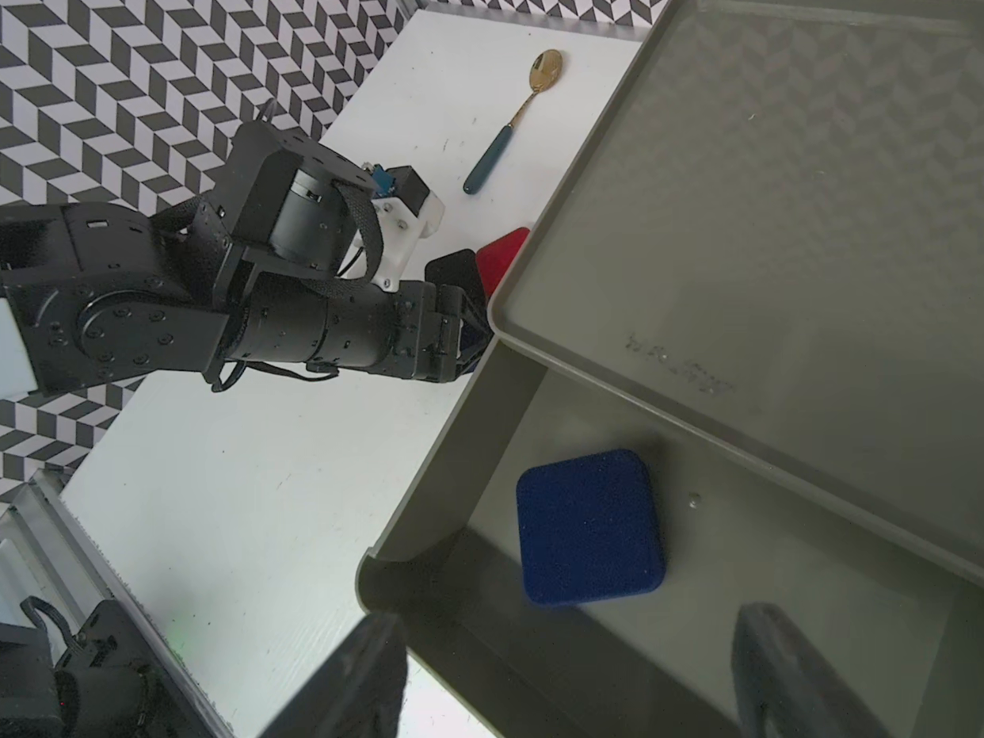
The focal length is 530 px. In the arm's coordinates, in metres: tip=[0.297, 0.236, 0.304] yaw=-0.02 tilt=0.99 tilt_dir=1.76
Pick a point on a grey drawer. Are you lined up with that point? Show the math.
Grey drawer: at (762, 536)
Going straight down, the gripper lands at: (653, 631)
Offset right in the picture ~ 0.047 m
Offset up in the picture ~ 0.032 m
Picture right, in the arm's axes = (cos(yaw), sin(yaw)) = (cos(-0.02), sin(-0.02)) = (1.000, -0.020)
Picture up, in the arm's axes = (-sin(yaw), cos(yaw)) = (0.020, 1.000)
Move = offset right * picture right + offset up * picture up = 0.047 * (1.000, -0.020) + 0.032 * (0.020, 1.000) = (0.048, 0.031) m
New position = tip + move = (0.297, 0.236) + (0.048, 0.031) = (0.345, 0.267) m
Length of the move = sqrt(0.048**2 + 0.031**2) = 0.057 m
Lined up (within 0.02 m)? 0.057 >= 0.02, so no
